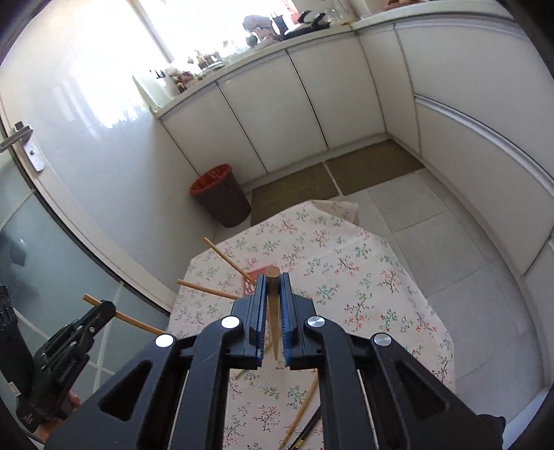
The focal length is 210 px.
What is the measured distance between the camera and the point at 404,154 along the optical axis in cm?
100.1

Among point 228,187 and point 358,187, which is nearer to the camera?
point 358,187

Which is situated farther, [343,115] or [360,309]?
[343,115]

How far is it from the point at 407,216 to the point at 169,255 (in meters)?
1.02

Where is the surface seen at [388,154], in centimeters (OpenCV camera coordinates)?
(66.9, -43.0, 106.0)

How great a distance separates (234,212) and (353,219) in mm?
708

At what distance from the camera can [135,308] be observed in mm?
490

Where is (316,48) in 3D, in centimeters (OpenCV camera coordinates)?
(22.0, -92.2, 78.4)

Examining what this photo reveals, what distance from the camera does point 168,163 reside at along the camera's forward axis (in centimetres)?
102.0

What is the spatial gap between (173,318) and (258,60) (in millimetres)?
1184

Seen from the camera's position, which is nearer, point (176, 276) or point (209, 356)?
point (209, 356)

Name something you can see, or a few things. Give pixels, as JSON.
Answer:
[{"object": "frosted glass door", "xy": [52, 242]}]

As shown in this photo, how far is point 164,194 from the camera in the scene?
3.063 feet

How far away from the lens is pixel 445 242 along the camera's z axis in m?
0.59

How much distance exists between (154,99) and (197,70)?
57.9cm

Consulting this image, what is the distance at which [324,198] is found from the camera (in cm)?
104.9

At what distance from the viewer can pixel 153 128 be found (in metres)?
0.94

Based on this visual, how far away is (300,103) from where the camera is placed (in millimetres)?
1006
